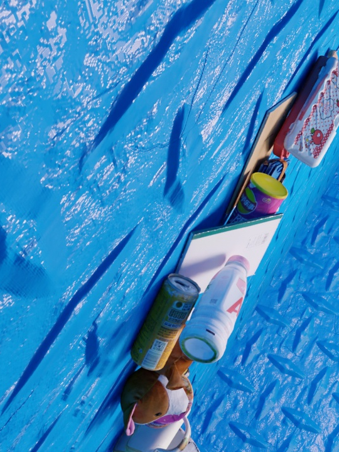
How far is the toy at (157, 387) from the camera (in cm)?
100.1
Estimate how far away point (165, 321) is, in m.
0.852
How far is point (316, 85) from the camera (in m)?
1.130
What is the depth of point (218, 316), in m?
0.855
